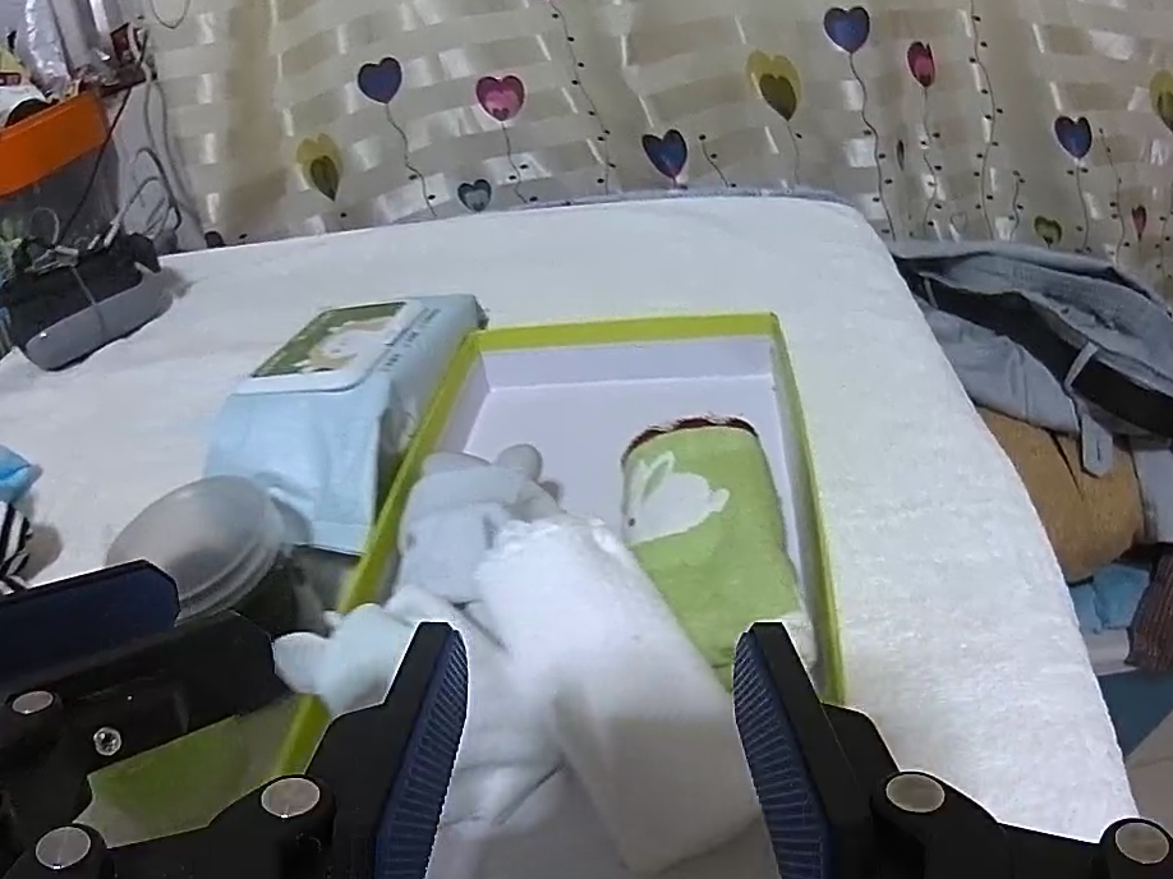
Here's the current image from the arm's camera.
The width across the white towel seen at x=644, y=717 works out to 0.041 m.
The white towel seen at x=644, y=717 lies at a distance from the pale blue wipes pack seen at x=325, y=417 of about 0.175 m.
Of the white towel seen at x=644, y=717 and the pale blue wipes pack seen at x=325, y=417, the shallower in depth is the white towel.
